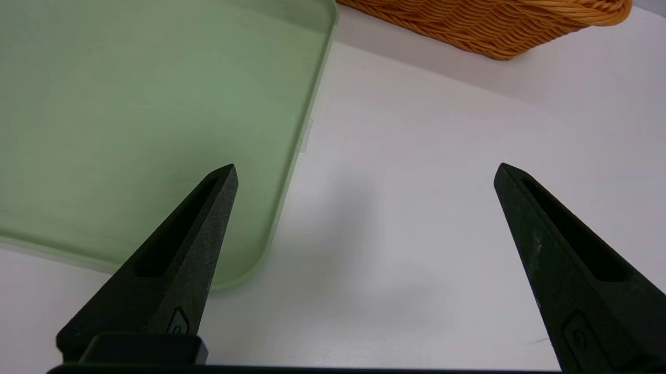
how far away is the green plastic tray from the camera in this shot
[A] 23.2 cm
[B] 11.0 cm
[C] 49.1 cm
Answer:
[A]
